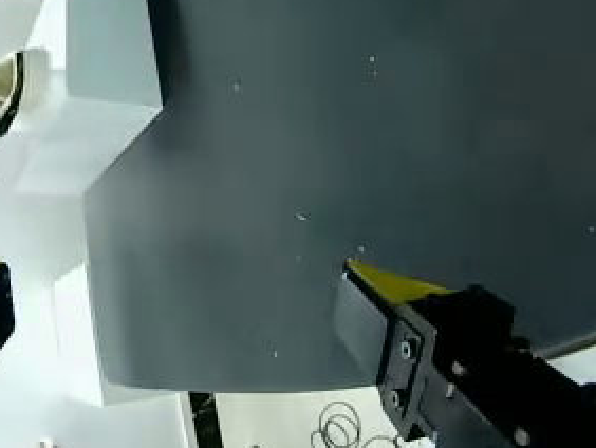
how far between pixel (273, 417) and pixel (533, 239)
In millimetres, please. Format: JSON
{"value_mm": 1505}
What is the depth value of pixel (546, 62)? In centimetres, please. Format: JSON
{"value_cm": 23.7}
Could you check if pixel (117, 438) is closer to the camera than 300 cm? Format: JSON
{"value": true}
